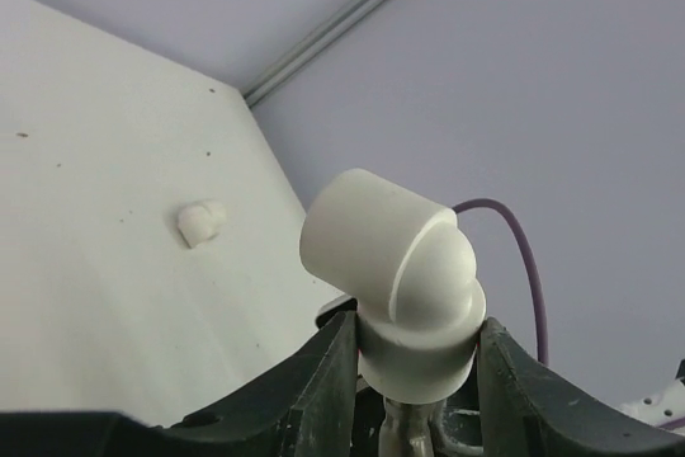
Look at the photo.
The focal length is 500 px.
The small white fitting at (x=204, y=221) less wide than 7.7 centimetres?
yes
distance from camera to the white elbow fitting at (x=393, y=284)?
12.3 centimetres
